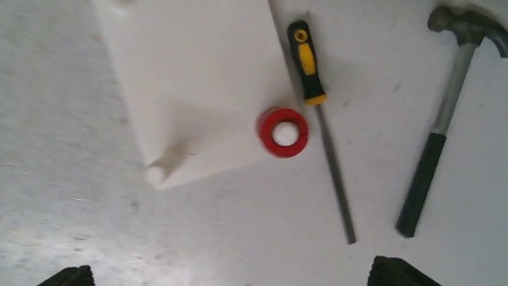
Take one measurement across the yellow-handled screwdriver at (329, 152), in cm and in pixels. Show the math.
Real size: about 17.6 cm
Edges: (295, 22), (353, 243)
Size in pixels = sqrt((353 - 295)^2 + (243 - 22)^2) = 228 px
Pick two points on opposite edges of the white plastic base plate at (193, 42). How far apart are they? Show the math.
Real size: about 11.9 cm
Edges: (123, 85), (277, 36)
Size in pixels = sqrt((277 - 123)^2 + (85 - 36)^2) = 162 px
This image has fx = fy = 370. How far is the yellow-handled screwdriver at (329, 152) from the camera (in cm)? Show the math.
Distance from the camera = focal length * real size / size in pixels = 370 * 17.6 / 228 = 28.6 cm
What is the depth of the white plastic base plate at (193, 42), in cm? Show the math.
Distance from the camera = focal length * real size / size in pixels = 370 * 11.9 / 162 = 27.2 cm
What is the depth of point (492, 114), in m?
0.281
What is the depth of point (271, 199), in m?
0.294
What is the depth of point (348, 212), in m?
0.291
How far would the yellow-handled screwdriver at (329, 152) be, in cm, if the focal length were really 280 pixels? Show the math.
Distance from the camera = focal length * real size / size in pixels = 280 * 17.6 / 228 = 21.6 cm
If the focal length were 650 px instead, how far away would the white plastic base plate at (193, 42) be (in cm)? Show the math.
Distance from the camera = focal length * real size / size in pixels = 650 * 11.9 / 162 = 47.7 cm
